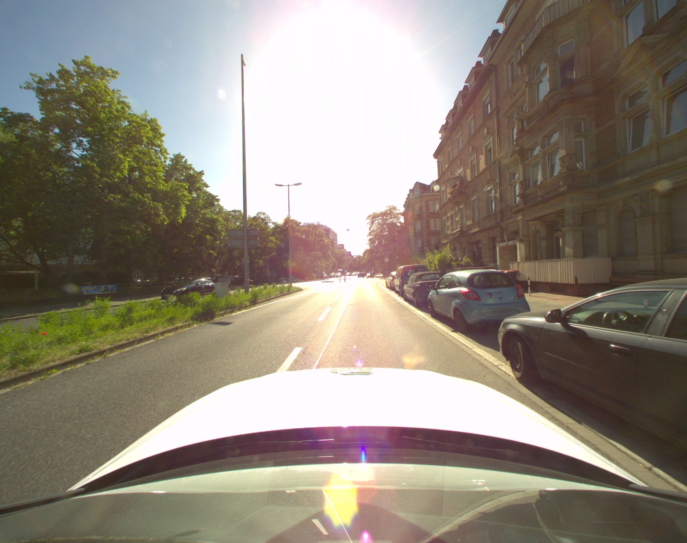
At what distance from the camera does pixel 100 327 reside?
6098mm

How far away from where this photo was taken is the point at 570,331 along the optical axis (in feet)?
8.80

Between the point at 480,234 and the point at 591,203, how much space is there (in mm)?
10978

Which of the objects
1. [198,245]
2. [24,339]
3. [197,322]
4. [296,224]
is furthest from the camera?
[296,224]

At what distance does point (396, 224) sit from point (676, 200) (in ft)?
202

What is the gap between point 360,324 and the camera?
7397 mm

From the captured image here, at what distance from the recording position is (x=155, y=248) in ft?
84.7

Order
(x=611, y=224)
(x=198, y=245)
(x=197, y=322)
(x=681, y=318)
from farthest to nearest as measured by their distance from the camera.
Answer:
(x=198, y=245), (x=611, y=224), (x=197, y=322), (x=681, y=318)

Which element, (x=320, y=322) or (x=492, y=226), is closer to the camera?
(x=320, y=322)

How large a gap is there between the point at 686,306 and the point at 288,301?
12.9 meters

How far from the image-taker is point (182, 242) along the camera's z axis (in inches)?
1160

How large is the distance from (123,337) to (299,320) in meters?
4.18

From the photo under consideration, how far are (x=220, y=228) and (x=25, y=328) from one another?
29.5 meters

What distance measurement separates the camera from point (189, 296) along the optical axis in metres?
11.6

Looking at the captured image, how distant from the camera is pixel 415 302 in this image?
10794 millimetres

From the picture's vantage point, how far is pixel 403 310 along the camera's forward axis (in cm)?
999

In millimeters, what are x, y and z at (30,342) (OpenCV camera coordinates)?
(-5970, 1342, 4824)

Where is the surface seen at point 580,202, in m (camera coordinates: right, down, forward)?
(9.55, -2.73, 10.57)

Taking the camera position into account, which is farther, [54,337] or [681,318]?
[54,337]

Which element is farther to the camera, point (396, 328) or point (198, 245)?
point (198, 245)

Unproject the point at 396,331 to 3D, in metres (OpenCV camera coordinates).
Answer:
(1.25, 1.56, 6.64)

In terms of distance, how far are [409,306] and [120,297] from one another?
23.6m

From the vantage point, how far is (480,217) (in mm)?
21475
